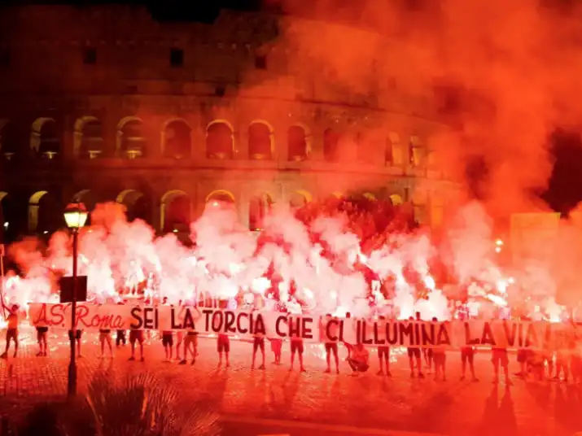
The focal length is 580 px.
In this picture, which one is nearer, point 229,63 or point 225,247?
point 225,247

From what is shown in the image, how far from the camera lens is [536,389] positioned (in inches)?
454

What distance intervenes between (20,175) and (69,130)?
3435 mm

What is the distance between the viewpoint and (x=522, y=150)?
14792 millimetres

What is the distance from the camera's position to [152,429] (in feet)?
19.7

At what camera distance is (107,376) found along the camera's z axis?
697 cm

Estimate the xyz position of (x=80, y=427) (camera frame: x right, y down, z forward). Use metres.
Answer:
(-2.22, 2.21, 6.17)

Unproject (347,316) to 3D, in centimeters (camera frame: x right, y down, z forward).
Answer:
(122, 215, 1268)

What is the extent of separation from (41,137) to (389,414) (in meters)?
27.0

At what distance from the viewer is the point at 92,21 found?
29.6m

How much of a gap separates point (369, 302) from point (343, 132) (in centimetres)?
1555

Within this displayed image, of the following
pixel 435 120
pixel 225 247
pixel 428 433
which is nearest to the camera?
pixel 428 433

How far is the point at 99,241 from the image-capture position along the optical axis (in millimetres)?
25044

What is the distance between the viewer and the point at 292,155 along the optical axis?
31.8 meters

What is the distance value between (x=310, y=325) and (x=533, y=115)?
6.21 meters

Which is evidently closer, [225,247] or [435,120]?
[225,247]

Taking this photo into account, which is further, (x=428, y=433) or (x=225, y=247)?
(x=225, y=247)

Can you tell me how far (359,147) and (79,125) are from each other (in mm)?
15141

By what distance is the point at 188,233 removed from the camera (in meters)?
29.7

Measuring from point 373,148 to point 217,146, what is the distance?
8.86 m

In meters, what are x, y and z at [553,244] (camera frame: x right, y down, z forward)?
(7.54, 0.76, 16.79)

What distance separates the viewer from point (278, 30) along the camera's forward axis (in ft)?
99.2

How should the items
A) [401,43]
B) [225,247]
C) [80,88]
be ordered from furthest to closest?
[80,88]
[225,247]
[401,43]
